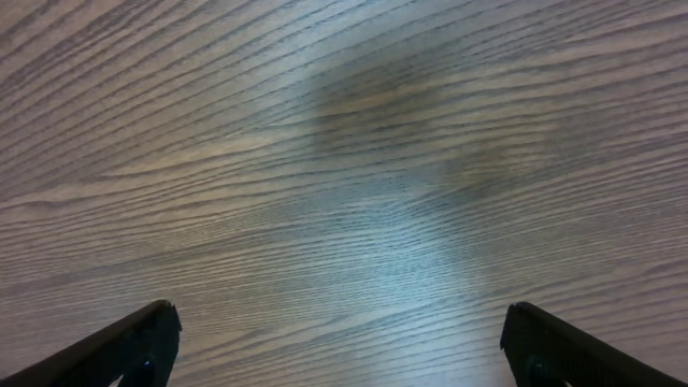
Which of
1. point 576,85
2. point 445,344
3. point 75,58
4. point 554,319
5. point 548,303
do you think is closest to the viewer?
point 554,319

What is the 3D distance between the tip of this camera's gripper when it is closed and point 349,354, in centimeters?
23.1

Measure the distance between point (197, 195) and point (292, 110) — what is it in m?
0.097

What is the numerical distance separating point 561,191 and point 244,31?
0.225m

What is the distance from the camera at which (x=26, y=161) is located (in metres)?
0.257

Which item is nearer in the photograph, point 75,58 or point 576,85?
point 576,85

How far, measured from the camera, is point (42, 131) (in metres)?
0.247

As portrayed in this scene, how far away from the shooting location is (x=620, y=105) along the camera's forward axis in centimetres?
20.4

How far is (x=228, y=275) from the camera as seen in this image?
11.03 inches

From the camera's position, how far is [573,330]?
73 millimetres

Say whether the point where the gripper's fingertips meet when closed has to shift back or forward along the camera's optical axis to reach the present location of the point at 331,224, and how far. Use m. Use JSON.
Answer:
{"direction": "forward", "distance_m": 0.158}

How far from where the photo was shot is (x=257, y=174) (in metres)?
0.244

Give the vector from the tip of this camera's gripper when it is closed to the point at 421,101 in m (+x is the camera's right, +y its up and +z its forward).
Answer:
(0.050, 0.090, 0.119)

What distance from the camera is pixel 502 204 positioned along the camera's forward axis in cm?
23.5

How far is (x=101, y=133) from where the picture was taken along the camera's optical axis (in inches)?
9.56

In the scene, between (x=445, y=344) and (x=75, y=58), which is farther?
(x=445, y=344)

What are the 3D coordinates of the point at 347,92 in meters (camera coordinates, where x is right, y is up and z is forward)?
(0.004, 0.062, 0.216)

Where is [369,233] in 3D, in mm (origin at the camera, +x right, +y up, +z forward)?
(21, -30, 253)

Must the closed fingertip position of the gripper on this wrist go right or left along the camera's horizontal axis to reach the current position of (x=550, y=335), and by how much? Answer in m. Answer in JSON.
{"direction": "right", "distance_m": 0.046}

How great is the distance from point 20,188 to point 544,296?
408mm

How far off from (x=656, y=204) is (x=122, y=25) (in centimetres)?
35.8

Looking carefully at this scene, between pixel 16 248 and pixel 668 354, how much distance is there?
1.747 feet

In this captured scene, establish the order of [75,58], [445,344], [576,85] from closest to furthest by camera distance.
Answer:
[576,85]
[75,58]
[445,344]

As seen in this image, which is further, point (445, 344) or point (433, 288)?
point (445, 344)

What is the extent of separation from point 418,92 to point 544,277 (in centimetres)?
16.5

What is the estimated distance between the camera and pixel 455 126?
0.218 metres

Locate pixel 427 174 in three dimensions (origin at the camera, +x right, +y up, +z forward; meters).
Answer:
(0.057, 0.012, 0.232)
